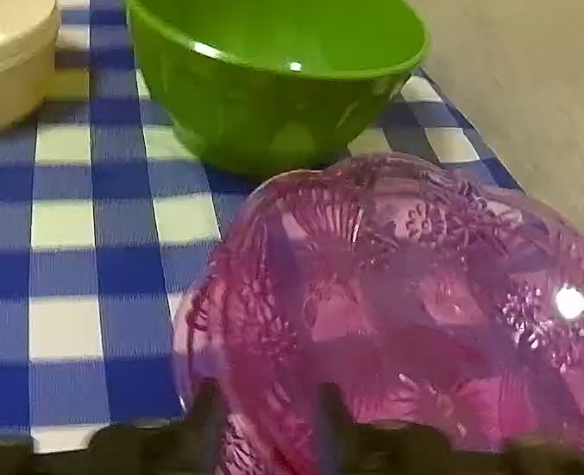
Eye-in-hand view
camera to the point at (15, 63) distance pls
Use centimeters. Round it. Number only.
28
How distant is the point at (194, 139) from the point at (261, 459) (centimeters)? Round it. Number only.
19
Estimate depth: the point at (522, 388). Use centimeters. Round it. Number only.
24
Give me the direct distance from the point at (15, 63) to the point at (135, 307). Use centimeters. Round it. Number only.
14
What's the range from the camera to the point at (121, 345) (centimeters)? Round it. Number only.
23
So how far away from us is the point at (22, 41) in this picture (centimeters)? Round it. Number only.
28
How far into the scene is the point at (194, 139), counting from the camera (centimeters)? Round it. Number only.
30
